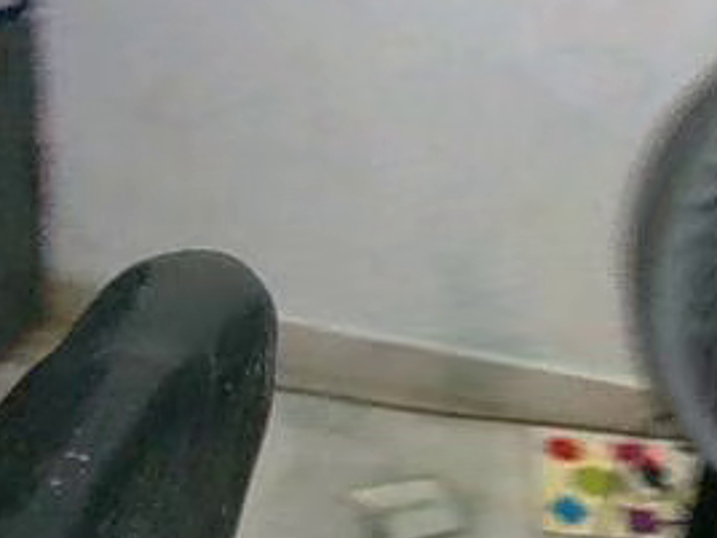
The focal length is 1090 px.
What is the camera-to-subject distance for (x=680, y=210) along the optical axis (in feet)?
1.587

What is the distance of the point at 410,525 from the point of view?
1248mm

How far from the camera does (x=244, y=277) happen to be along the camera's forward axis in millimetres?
98

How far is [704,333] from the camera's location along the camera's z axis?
0.510m

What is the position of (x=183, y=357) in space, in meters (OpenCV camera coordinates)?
(-0.012, 0.006, 0.079)

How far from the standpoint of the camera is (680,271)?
0.496 metres

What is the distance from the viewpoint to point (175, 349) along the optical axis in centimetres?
8.0

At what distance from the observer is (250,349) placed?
3.73 inches

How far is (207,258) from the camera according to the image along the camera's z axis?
9.9 cm

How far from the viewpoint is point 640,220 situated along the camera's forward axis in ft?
1.627
